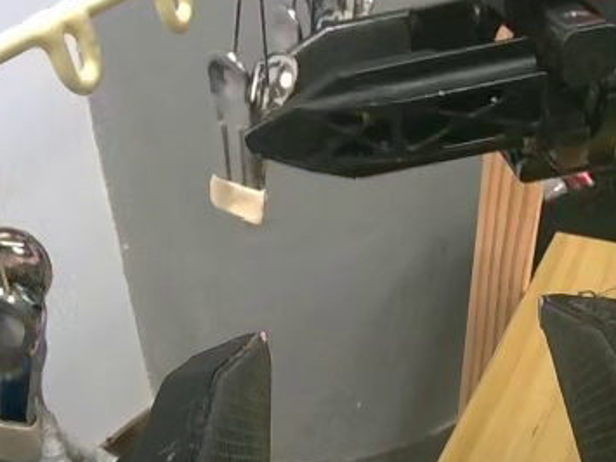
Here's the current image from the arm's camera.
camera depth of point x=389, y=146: 16.5 centimeters
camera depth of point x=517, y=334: 50.4 centimeters
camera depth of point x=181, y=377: 8.7 centimeters
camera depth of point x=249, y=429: 8.7 centimeters
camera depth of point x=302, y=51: 19.4 centimeters
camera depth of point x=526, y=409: 42.7 centimeters
